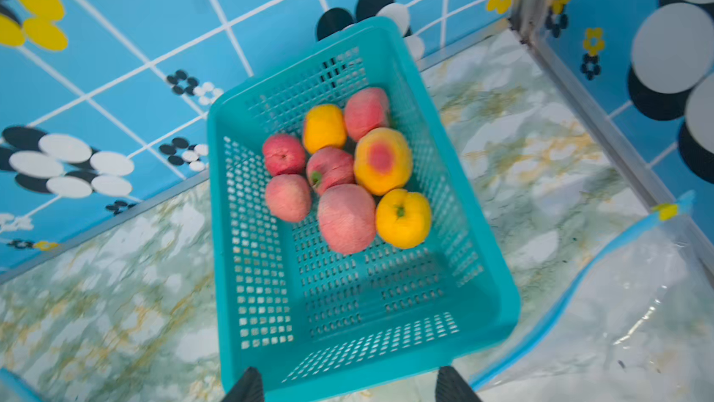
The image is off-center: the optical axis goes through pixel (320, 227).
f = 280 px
Input: Relative to the gripper's fingertips, what are the x, y and z of the pink peach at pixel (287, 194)? Camera axes x right, y down, z forward; units inches.
Output: (-2.7, -3.3, 10.4)
